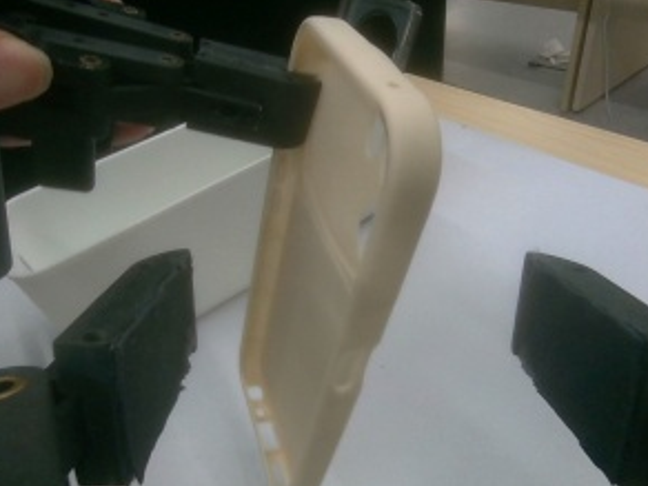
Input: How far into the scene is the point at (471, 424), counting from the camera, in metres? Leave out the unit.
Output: 0.249
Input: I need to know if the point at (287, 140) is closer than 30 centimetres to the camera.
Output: Yes.
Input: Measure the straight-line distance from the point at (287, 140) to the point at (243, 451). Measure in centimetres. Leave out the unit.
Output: 18.0
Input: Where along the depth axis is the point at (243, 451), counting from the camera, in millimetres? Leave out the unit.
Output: 256
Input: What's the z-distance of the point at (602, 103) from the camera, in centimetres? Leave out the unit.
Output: 177.6
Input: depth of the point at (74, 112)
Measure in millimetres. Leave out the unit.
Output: 122
